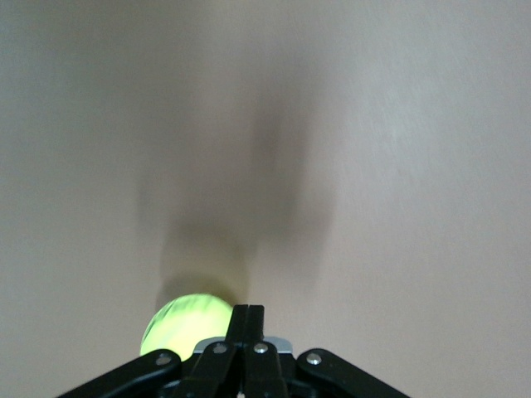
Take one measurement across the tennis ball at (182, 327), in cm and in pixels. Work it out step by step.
Actual size ~ 5.5 cm
Edge pixels: (140, 354), (224, 301)
Apparent size = sqrt((224 - 140)**2 + (354 - 301)**2) = 99 px
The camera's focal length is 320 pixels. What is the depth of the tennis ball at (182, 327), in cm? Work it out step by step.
Distance = focal length * actual size / apparent size = 320 * 5.5 / 99 = 17.8 cm
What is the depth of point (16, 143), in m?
0.20
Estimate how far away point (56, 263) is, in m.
0.23
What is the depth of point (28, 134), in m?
0.20
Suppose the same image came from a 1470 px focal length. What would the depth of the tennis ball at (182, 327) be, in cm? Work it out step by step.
Distance = focal length * actual size / apparent size = 1470 * 5.5 / 99 = 81.7 cm
